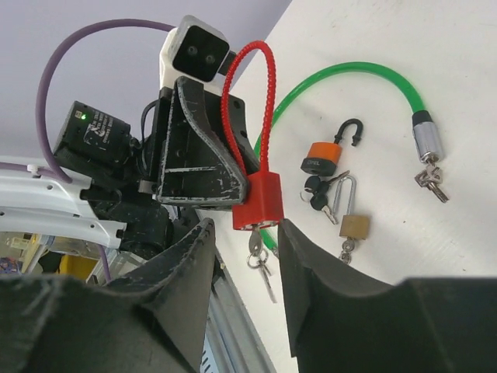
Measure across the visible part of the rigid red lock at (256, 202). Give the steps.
Real size ≈ 3.2 cm
Opposite edges: (253, 173), (259, 227)
Size in the image = √((259 − 253)² + (227 − 173)²) = 54 px
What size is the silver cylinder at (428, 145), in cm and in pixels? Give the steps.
Real size ≈ 4.3 cm
Opposite edges: (423, 122), (433, 162)
Size in the image = √((433 − 423)² + (162 − 122)²) = 41 px
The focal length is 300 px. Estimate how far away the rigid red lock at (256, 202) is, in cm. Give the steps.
Distance = focal length × real size ÷ size in the image = 300 × 3.2 ÷ 54 = 17.8 cm
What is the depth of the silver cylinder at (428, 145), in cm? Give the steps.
Distance = focal length × real size ÷ size in the image = 300 × 4.3 ÷ 41 = 31.5 cm
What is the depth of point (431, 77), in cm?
34.5
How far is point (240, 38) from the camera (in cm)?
70.1
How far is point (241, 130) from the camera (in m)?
0.252
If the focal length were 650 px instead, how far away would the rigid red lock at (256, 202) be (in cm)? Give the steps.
Distance = focal length × real size ÷ size in the image = 650 × 3.2 ÷ 54 = 38.5 cm
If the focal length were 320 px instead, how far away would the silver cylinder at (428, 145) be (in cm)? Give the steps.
Distance = focal length × real size ÷ size in the image = 320 × 4.3 ÷ 41 = 33.6 cm
